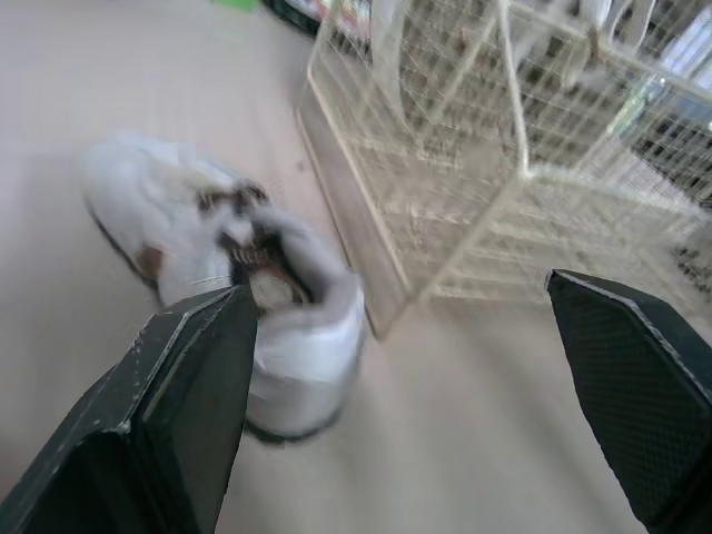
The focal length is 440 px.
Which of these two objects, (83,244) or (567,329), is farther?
(83,244)

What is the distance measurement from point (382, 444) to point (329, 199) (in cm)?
15.0

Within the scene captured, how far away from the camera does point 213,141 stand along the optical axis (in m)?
0.266

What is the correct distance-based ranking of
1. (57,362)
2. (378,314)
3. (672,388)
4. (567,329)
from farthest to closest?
(378,314), (57,362), (567,329), (672,388)

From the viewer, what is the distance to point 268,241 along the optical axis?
0.158 m

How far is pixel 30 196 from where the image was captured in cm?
18.2

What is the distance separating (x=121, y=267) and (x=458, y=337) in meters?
0.159

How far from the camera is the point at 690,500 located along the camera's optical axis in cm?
6.1

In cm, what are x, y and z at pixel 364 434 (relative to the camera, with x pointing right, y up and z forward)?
(0.2, -6.4, 16.8)

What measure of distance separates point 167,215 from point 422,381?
0.127 m

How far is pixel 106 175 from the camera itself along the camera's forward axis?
0.182m

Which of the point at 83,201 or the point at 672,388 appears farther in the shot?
the point at 83,201

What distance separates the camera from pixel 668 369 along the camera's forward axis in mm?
63

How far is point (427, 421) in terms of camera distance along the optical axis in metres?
0.184

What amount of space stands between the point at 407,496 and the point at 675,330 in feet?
0.394

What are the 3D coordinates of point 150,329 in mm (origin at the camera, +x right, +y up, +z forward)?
(-33, -10, 70)

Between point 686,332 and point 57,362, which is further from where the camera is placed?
point 57,362

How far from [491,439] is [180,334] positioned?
6.25 inches

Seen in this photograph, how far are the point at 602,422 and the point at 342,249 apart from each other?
6.86 inches

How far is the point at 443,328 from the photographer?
0.227 m

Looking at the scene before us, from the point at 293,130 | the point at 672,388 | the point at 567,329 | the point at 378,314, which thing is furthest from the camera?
the point at 293,130

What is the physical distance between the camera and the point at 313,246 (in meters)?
0.158

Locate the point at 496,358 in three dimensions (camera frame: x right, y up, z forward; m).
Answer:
(0.071, -0.047, 0.224)
